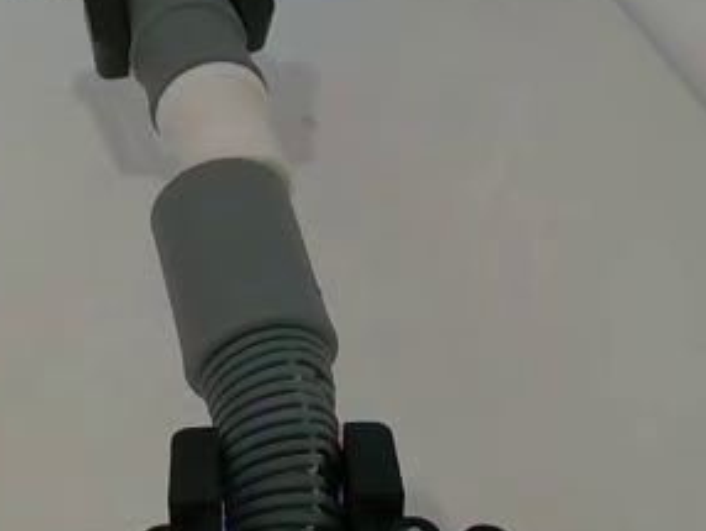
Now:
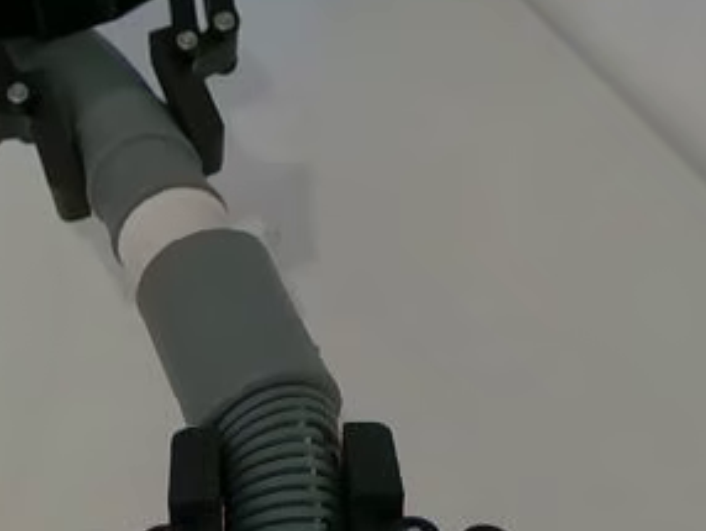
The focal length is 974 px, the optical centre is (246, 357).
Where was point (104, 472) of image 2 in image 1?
[136, 326]
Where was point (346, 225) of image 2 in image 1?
[374, 122]
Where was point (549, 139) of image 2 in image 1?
[572, 64]
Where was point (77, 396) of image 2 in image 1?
[110, 251]
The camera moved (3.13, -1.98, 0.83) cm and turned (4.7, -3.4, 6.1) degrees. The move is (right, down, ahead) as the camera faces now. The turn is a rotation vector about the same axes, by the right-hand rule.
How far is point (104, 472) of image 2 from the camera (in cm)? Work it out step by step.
In image 1: (136, 326)
Lens distortion: small
Corrected for the turn = (136, 326) rotated by (-4.7, 3.4, -6.1) degrees = (196, 415)
Parallax in x = 196 - 104 = 92 px
Pixels from centre = 196 - 246 = -50 px
Depth = (focal length × move right - pixels from centre × move ahead) / parallax = (974 × 3.13 - (-50) × 0.83) / 92 = (3048.62 - (-41.5)) / 92 = 3090.12 / 92 = 33.6 cm
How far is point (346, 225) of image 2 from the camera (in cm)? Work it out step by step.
In image 1: (374, 122)
Lens distortion: small
Corrected for the turn = (374, 122) rotated by (-4.7, 3.4, -6.1) degrees = (409, 188)
Parallax in x = 409 - 346 = 63 px
Pixels from centre = 409 - 246 = 163 px
Depth = (focal length × move right - pixels from centre × move ahead) / parallax = (974 × 3.13 - 163 × 0.83) / 63 = (3048.62 - 135.29) / 63 = 2913.33 / 63 = 46.2 cm
